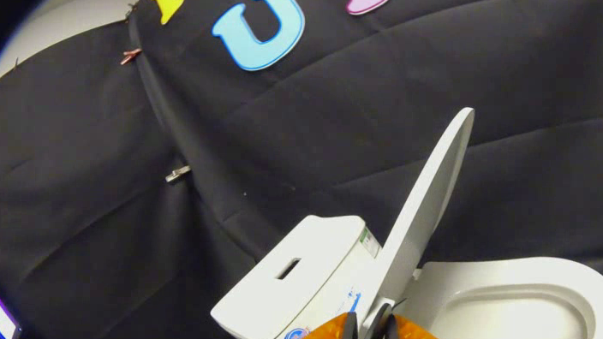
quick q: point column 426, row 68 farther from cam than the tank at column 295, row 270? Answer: Yep.
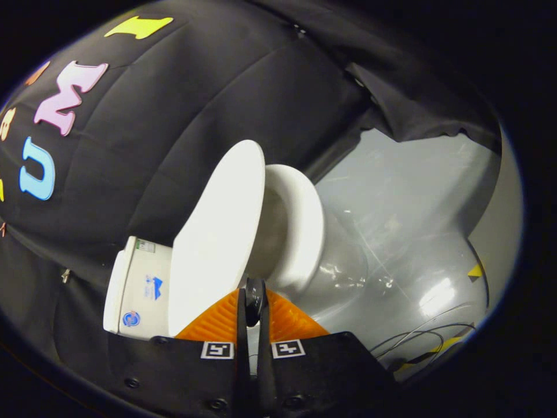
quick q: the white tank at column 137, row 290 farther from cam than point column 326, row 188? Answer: Nope.
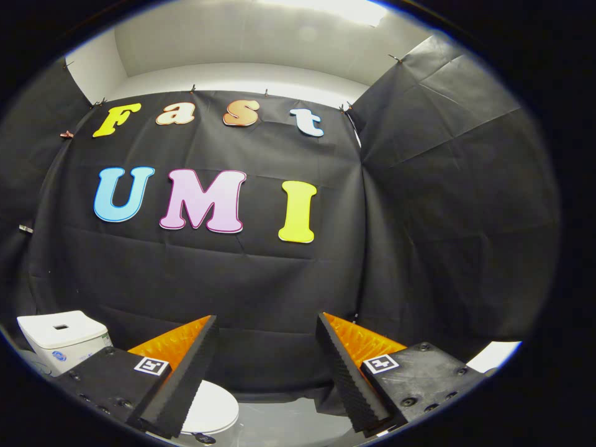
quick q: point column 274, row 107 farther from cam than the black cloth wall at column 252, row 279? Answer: Yep.
